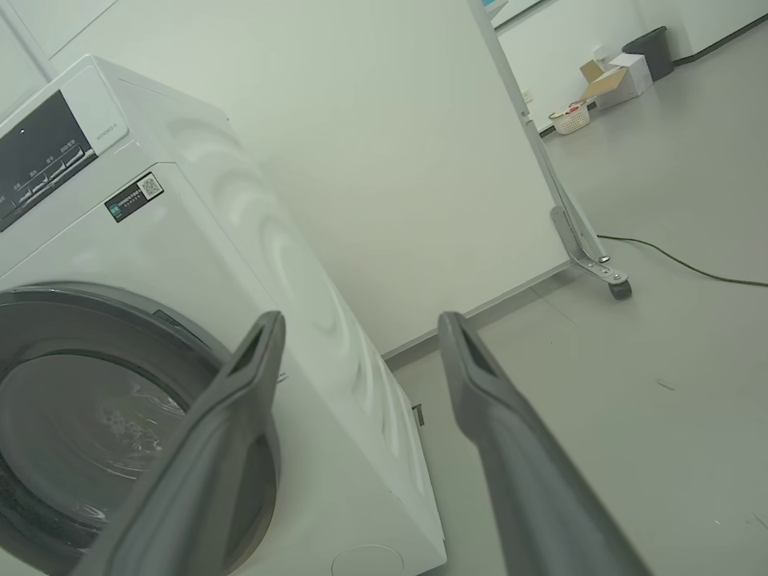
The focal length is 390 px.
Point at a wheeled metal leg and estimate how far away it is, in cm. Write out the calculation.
Pixel: (615, 278)
Opposite edges: (552, 219), (627, 298)
Apparent size = √((627 - 552)² + (298 - 219)²) = 109 px
Actual size ≈ 24.6 cm
Distance from the camera = focal length · actual size / apparent size = 390 · 24.6 / 109 = 88.0 cm
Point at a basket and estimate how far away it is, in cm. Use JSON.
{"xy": [569, 121], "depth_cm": 229.2}
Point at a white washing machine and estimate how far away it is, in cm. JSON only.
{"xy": [54, 298], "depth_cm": 38.5}
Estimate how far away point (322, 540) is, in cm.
52.8
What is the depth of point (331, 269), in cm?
100.7
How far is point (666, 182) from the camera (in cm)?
120.3
